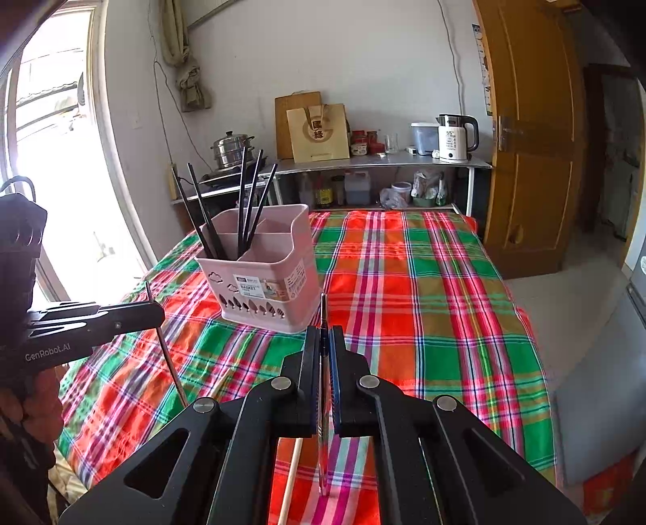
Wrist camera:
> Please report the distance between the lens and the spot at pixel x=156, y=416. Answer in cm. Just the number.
22.0
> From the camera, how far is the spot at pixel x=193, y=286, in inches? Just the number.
17.4
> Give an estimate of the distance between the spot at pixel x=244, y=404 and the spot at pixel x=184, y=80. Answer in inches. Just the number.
76.5
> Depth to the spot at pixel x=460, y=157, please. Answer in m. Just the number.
0.941
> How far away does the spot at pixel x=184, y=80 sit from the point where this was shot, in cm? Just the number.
112.5
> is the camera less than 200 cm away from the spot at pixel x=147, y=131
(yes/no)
yes
